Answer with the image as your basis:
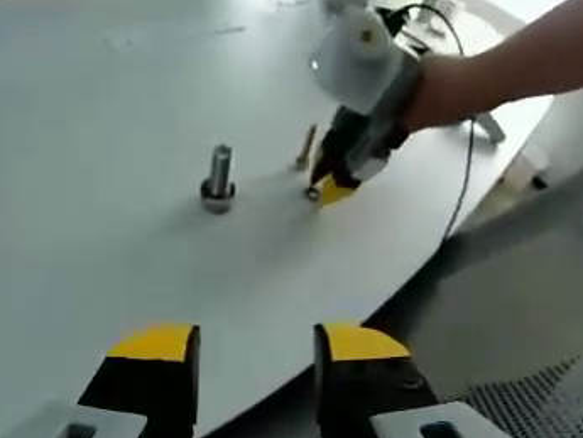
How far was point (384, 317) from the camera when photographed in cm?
33.0

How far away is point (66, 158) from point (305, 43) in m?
0.55

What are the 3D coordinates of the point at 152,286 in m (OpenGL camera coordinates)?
(-0.114, -0.059, -0.281)

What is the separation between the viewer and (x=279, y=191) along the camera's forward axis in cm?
38.7

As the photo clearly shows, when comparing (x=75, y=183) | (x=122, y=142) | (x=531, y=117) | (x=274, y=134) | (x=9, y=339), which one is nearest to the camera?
(x=9, y=339)

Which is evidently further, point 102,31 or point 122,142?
point 102,31

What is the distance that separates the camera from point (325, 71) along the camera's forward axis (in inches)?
10.37

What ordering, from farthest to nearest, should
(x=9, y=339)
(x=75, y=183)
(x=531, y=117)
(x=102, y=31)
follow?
(x=531, y=117)
(x=102, y=31)
(x=75, y=183)
(x=9, y=339)

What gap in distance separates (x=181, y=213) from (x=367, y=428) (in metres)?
0.30

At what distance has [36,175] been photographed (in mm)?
314

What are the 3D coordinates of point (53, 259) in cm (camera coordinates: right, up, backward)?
(-20.7, -4.3, -26.5)

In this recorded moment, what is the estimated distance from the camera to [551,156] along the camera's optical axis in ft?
6.30

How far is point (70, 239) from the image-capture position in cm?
28.3

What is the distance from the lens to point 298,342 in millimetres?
282

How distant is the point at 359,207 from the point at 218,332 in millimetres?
211

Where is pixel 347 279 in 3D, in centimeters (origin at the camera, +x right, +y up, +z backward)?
(5.3, -5.8, -33.3)

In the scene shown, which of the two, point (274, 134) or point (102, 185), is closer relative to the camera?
point (102, 185)

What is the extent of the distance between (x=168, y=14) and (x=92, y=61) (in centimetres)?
28.1

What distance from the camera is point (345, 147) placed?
0.34 meters

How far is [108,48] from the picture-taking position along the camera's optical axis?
1.704ft

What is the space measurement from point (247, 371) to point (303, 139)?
30.2 cm

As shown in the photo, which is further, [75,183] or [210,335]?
[75,183]

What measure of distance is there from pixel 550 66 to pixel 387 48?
0.14m
